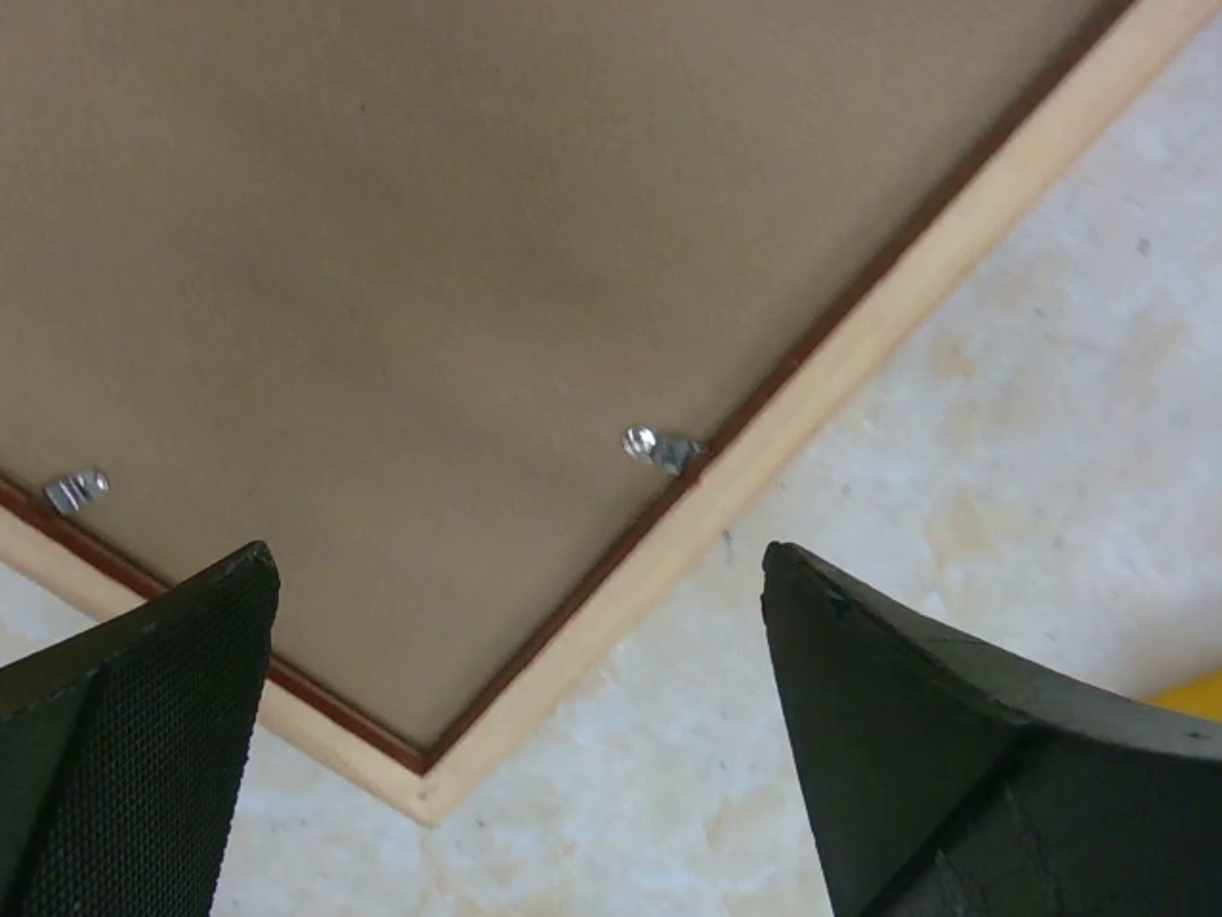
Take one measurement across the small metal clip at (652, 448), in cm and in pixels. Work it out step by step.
Actual size ≈ 1.8 cm
Endpoints: (623, 441), (693, 460)
Apparent size = √((693 − 623)² + (460 − 441)²) = 73 px
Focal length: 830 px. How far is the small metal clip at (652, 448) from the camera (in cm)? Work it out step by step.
Depth = focal length × actual size / apparent size = 830 × 1.8 / 73 = 20.5 cm
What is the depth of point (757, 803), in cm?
25.4
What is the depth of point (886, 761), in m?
0.10
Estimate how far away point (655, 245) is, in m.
0.20
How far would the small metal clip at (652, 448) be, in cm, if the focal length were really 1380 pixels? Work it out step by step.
Depth = focal length × actual size / apparent size = 1380 × 1.8 / 73 = 34.0 cm
